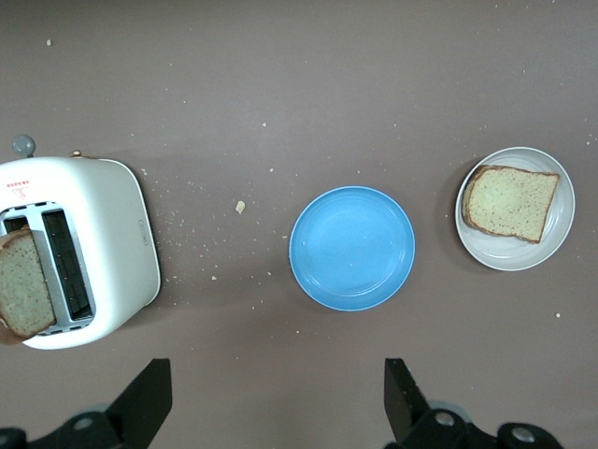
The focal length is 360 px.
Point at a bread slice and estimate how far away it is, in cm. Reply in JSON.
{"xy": [507, 200], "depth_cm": 57.6}
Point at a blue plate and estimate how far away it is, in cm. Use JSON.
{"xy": [351, 247], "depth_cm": 58.8}
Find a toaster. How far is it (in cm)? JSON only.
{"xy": [81, 206], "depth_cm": 40.4}
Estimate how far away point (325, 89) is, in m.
0.559
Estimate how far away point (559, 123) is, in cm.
58.8
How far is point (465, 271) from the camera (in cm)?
61.0
